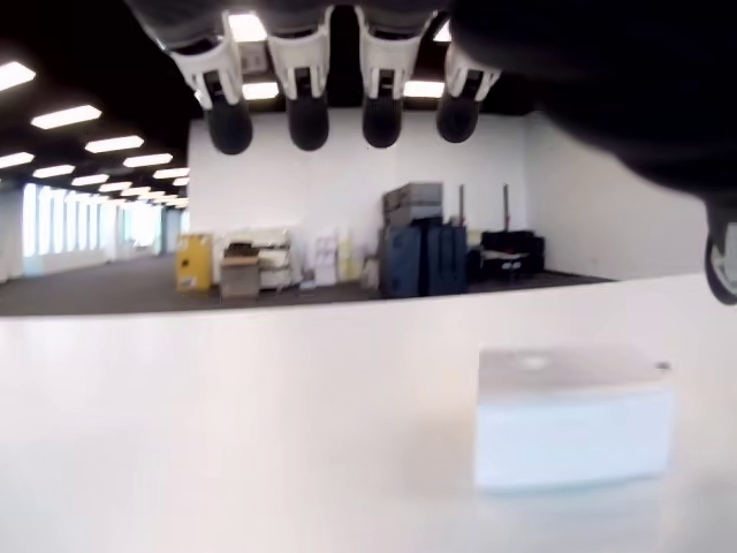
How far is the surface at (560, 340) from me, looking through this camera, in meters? That's 0.305 m.
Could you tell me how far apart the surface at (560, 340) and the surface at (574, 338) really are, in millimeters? Around 12 mm, point to point.
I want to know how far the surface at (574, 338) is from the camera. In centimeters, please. Approximately 30.7 cm.
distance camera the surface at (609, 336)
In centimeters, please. That's 30.2 cm.
